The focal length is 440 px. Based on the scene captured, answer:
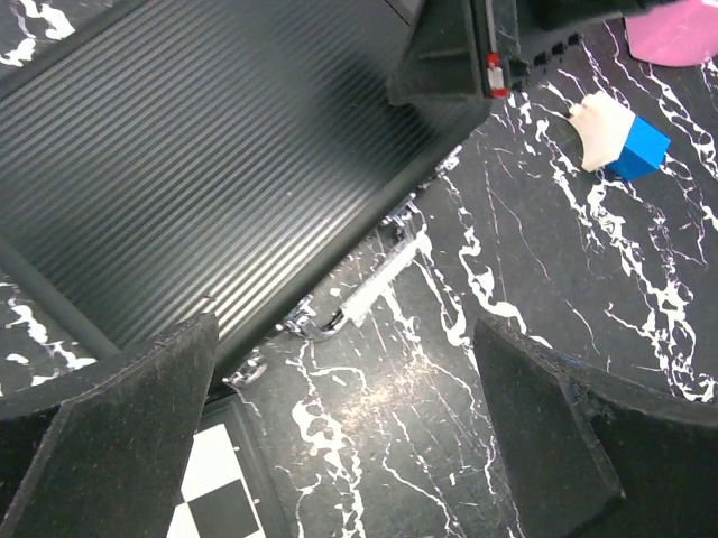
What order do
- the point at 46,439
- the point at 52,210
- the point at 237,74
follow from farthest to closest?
the point at 237,74 > the point at 52,210 > the point at 46,439

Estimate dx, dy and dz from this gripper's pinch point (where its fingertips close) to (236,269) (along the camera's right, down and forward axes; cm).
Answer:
(-6.3, -2.0, 10.1)

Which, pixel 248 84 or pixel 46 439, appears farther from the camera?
pixel 248 84

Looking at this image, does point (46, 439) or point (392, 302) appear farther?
point (392, 302)

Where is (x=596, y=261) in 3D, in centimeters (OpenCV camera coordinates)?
(21.4, -0.9, 38.0)

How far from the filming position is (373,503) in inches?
12.33

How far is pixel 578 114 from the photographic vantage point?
38.2 cm

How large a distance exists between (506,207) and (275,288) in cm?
21.7

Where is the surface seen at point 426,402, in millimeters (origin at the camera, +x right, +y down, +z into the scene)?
(57, 98, 331)

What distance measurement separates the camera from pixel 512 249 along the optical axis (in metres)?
0.36

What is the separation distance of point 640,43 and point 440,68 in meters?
0.30

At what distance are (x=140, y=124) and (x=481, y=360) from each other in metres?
0.23

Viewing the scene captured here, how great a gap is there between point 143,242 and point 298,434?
0.17 m

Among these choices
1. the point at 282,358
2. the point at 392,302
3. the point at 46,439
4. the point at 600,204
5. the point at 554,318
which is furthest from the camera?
the point at 600,204

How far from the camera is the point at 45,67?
0.24m

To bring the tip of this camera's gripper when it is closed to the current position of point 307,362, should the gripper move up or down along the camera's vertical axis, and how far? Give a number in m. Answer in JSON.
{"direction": "down", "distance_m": 0.047}

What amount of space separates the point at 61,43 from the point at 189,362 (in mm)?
230

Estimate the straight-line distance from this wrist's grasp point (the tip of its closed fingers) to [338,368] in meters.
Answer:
0.18

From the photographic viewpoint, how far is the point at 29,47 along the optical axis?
0.30 m

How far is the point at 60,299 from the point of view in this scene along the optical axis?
9.03 inches

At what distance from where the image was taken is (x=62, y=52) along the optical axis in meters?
0.24

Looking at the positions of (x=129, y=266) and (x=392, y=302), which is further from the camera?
(x=392, y=302)

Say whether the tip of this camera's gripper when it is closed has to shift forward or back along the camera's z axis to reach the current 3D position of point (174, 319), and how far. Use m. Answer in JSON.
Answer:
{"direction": "forward", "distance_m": 0.091}

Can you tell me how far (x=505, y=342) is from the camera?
12.1cm

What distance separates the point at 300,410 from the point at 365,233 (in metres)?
0.14

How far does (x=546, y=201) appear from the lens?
1.237 ft

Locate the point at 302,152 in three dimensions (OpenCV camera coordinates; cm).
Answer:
(-3.0, -7.3, 26.8)
